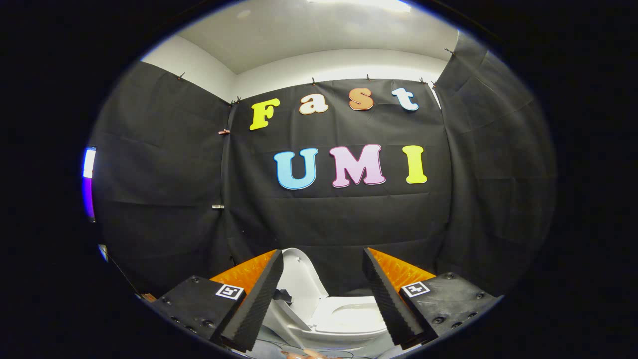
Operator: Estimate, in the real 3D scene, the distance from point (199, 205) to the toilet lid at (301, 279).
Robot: 913 millimetres
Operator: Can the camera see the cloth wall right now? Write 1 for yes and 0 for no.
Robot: 1
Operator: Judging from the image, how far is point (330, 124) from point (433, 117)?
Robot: 889 millimetres
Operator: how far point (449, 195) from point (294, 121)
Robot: 1395 millimetres
